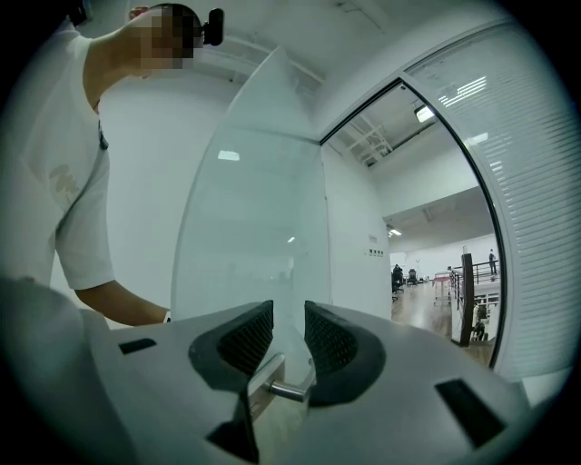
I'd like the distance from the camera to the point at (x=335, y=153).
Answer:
192cm
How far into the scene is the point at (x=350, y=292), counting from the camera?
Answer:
130cm
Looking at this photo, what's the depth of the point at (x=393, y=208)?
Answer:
212cm
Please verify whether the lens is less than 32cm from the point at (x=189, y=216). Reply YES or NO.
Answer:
NO
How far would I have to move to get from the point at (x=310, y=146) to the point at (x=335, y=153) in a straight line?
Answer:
89cm
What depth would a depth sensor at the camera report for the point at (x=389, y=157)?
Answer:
221cm
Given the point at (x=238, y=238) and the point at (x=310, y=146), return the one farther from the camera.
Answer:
the point at (x=310, y=146)
